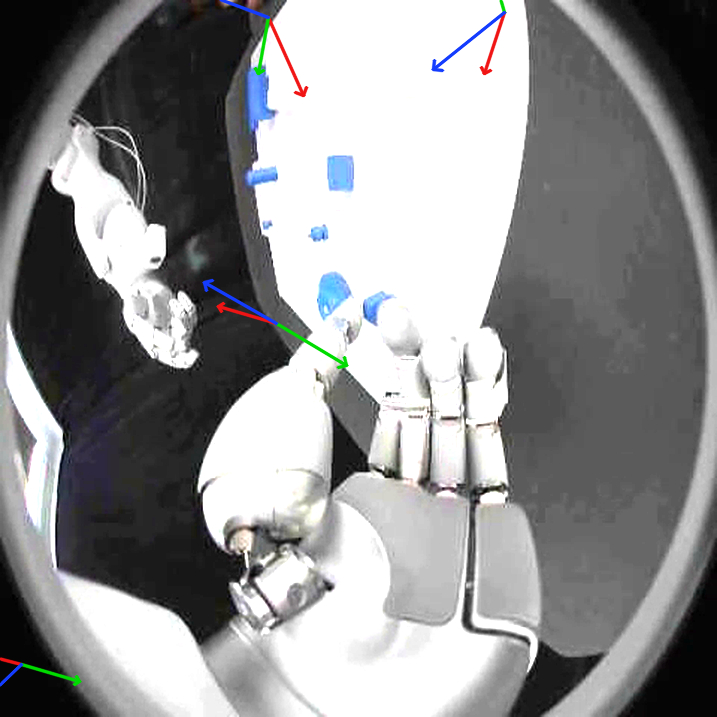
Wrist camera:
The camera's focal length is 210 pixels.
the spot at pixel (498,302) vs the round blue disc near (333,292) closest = spot at pixel (498,302)
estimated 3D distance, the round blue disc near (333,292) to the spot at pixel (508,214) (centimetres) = 16
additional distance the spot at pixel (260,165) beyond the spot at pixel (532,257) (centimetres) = 17
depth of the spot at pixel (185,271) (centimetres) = 75
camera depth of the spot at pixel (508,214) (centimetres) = 8
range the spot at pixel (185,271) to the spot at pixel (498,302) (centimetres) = 121
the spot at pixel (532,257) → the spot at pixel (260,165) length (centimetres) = 37
